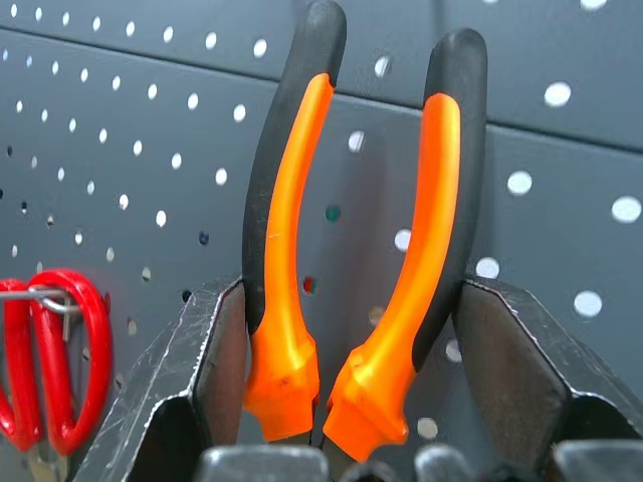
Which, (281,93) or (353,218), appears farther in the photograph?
(353,218)

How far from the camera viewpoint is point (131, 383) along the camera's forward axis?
62 millimetres

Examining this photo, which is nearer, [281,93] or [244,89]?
[281,93]

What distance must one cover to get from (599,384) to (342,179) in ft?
0.30

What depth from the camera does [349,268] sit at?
131 mm

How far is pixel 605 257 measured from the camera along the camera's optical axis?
10.3 centimetres

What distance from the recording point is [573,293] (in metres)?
0.10

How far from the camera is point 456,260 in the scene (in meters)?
0.09

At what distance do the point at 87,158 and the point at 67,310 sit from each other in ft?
0.24

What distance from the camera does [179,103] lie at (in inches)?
6.40

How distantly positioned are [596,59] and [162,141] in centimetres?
15.1

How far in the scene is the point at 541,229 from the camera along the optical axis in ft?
0.36

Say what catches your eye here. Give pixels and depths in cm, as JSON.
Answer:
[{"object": "pliers", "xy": [429, 231], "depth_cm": 8.8}]

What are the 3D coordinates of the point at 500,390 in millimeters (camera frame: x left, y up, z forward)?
(-35, -29, 77)

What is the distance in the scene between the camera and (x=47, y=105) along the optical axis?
206 mm

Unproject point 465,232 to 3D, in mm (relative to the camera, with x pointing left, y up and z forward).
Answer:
(-33, 2, 88)

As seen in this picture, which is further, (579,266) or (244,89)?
(244,89)
